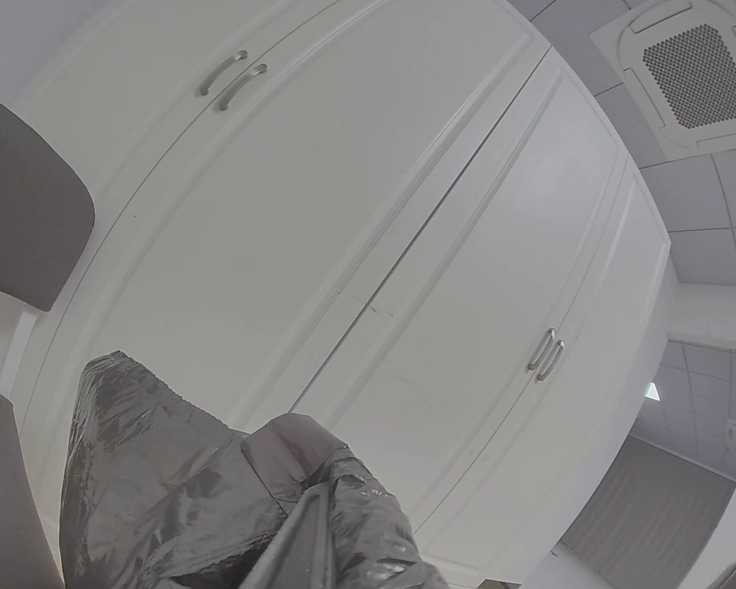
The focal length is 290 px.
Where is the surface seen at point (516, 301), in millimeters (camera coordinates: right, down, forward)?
(299, 7, 567)

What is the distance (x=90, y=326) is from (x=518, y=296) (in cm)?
76.7

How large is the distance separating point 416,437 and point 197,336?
41.9 centimetres

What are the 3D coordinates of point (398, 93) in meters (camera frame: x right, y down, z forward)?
(0.062, -0.363, 0.488)

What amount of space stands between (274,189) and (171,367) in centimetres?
31.6

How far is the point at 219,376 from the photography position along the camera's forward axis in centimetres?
40.1

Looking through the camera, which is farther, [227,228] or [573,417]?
[573,417]

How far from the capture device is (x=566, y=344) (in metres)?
0.622

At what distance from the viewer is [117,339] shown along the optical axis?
1.151 feet

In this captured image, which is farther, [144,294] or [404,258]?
[404,258]

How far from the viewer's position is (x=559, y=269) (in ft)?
1.986

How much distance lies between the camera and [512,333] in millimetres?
566

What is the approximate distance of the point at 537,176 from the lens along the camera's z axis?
583 mm

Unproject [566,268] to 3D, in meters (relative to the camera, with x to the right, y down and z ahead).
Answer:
(0.452, -0.070, 0.613)

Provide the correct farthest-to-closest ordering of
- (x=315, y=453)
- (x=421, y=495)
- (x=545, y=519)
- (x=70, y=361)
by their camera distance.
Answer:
(x=545, y=519) → (x=421, y=495) → (x=70, y=361) → (x=315, y=453)

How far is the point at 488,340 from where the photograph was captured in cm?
54.7

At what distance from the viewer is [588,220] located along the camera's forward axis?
0.638 metres

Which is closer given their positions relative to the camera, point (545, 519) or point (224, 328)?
point (224, 328)

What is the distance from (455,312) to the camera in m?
0.522

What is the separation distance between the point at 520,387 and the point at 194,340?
0.635 m

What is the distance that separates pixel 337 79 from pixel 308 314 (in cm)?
40.7

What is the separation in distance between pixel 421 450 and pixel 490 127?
650 millimetres

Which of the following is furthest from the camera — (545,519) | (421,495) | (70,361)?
(545,519)
